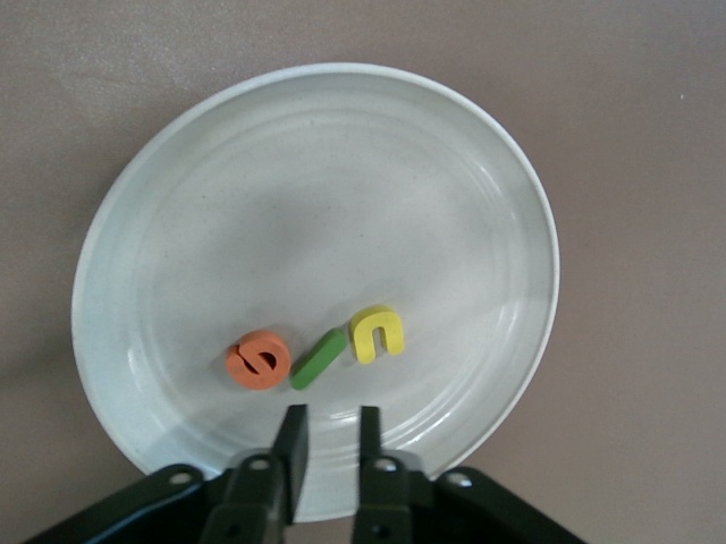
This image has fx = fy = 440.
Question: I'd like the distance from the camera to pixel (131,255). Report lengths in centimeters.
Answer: Approximately 15.7cm.

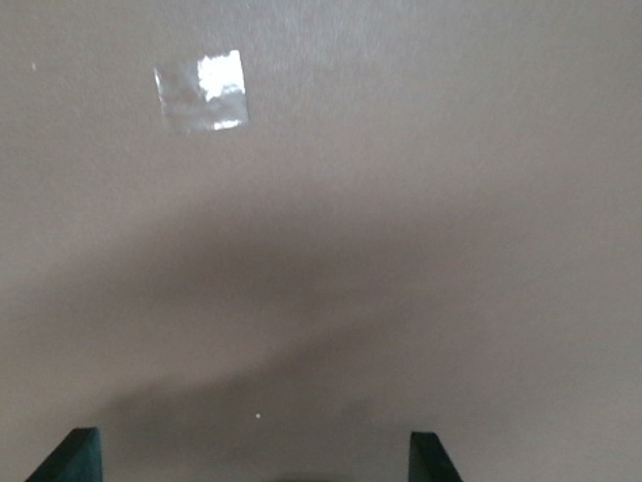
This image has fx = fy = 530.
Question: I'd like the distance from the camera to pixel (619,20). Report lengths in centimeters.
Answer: Approximately 18.4cm.

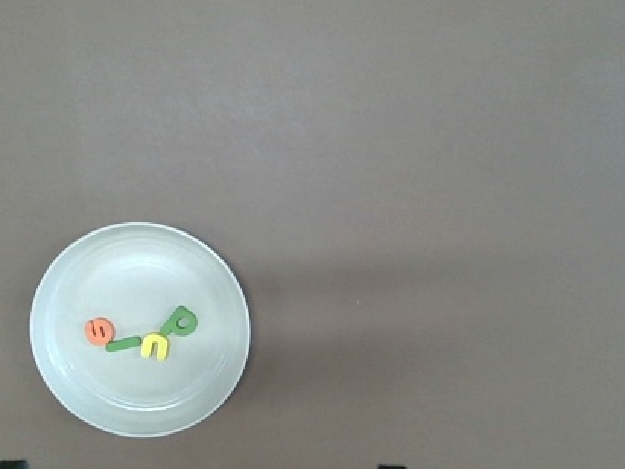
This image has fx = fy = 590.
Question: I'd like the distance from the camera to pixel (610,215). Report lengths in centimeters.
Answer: Approximately 57.1cm.

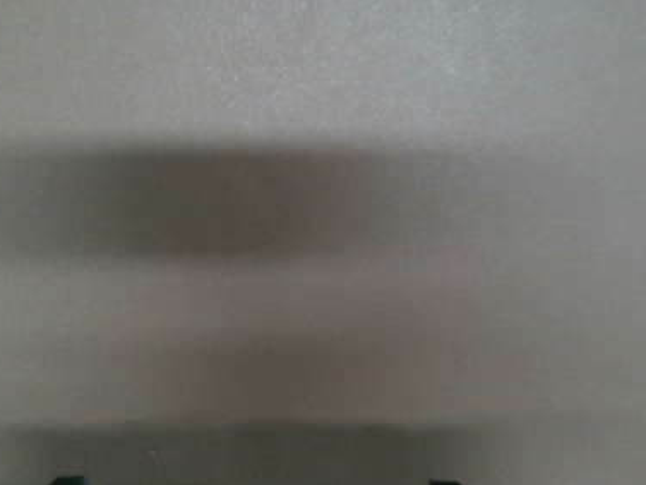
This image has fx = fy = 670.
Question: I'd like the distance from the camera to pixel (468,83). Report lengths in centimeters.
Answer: Approximately 17.0cm.

